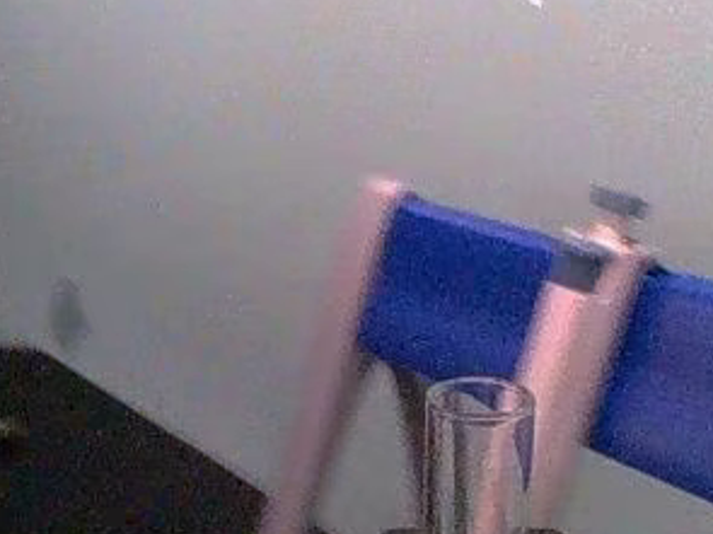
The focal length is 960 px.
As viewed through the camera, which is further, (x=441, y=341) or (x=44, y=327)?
(x=44, y=327)

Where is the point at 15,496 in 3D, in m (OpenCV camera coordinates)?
(-0.235, 0.159, 0.678)

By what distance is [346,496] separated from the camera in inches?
24.95

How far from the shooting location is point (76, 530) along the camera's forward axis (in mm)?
640

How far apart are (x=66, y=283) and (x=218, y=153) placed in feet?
0.898

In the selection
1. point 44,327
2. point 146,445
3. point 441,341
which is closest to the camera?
point 441,341

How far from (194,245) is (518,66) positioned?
0.327 m

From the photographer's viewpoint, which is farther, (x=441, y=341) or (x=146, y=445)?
(x=146, y=445)

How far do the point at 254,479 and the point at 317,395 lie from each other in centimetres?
31.4

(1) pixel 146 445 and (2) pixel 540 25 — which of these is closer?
(2) pixel 540 25

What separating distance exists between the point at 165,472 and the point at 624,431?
0.468 metres

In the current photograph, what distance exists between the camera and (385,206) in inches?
16.11

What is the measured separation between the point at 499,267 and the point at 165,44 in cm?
42.8

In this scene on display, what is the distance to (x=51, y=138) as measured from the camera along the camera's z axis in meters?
0.862

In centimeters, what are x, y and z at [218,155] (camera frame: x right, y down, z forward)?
(-9.7, -7.9, 68.6)

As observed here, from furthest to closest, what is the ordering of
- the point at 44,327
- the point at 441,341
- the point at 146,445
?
the point at 44,327 → the point at 146,445 → the point at 441,341

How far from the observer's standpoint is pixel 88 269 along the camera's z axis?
84.9cm

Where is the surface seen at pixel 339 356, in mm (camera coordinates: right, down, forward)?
(-7, 38, 413)

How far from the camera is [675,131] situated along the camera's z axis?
1.390 feet

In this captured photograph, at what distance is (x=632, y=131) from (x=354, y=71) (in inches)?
7.59

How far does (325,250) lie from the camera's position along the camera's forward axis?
617mm

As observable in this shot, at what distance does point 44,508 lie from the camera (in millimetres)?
665

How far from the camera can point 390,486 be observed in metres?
0.603
